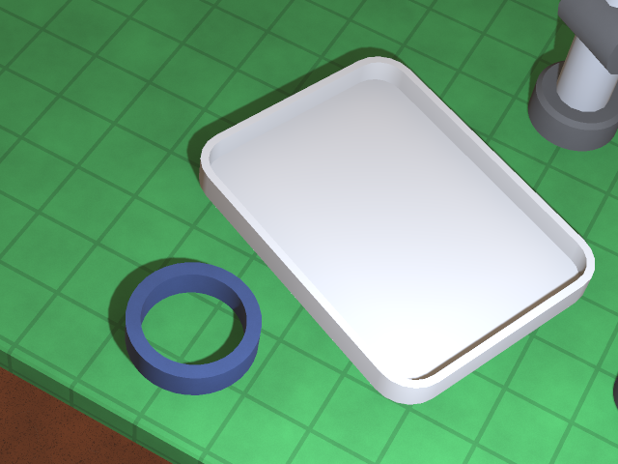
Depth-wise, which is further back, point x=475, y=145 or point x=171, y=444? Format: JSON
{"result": "point x=475, y=145"}
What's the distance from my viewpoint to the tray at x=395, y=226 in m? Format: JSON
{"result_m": 1.095}
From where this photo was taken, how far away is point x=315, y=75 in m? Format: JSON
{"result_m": 1.182}
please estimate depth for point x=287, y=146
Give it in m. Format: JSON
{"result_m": 1.129}
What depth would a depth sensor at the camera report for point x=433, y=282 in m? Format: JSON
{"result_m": 1.068}
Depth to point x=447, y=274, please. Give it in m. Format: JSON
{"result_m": 1.075}
